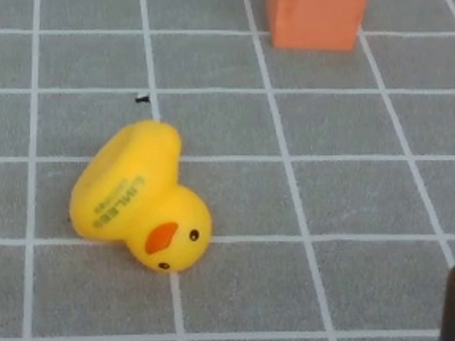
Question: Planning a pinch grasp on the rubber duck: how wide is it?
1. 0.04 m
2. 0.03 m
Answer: 1

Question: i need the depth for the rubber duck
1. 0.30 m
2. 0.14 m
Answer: 1

